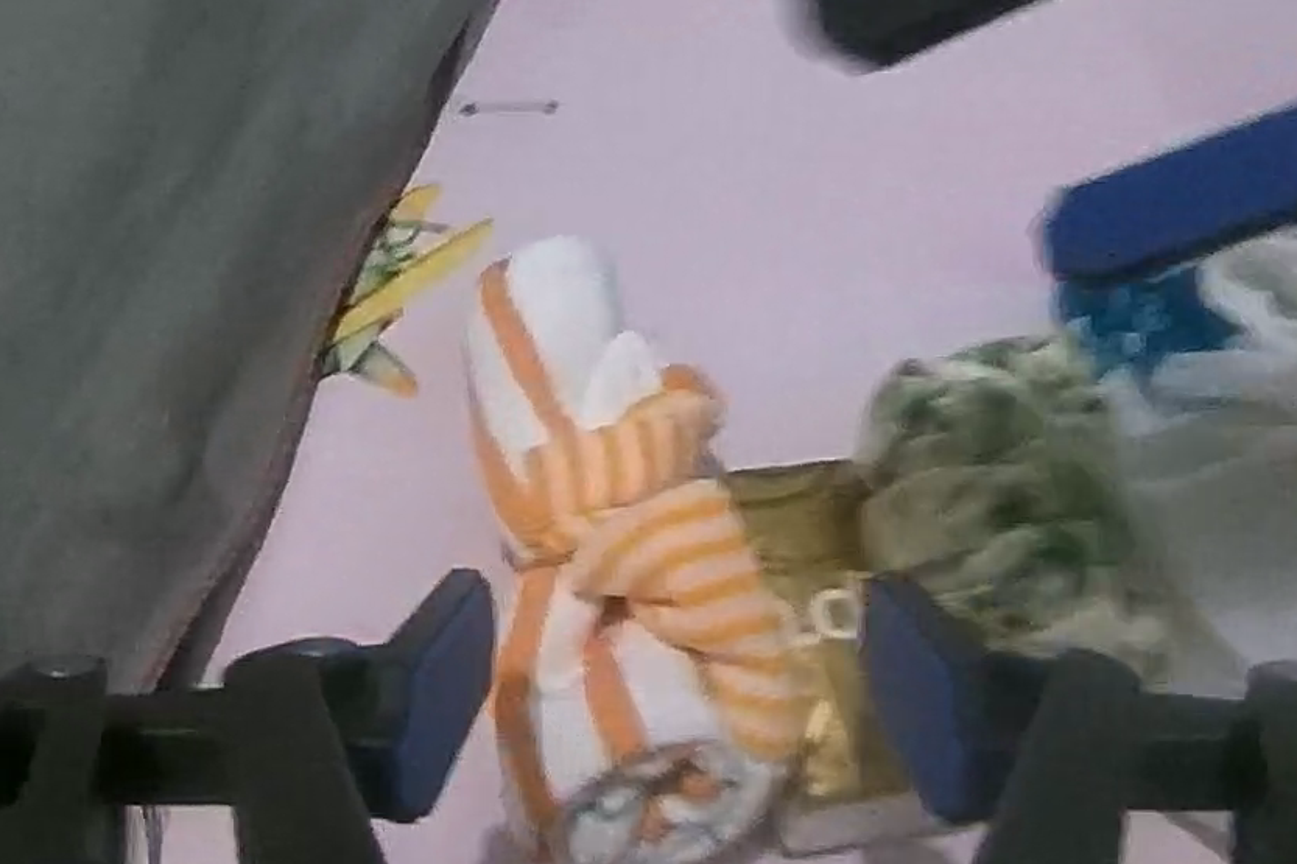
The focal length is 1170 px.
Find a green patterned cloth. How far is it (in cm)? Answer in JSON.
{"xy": [984, 453], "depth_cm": 20.4}
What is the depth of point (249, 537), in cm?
22.1
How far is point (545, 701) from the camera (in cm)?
18.5
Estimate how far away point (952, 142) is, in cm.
35.7
